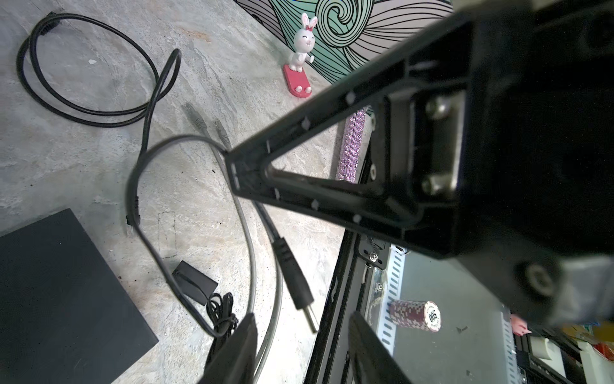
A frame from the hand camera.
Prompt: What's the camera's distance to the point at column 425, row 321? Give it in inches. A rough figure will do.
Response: ~13 in

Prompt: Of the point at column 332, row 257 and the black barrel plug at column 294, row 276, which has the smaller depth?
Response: the black barrel plug at column 294, row 276

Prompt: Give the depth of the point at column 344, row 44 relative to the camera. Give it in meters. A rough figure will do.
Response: ~0.52 m

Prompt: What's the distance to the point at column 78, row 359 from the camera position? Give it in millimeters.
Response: ~192 mm

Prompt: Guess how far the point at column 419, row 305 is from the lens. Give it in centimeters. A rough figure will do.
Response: ~34 cm

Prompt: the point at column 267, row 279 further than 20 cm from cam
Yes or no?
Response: yes

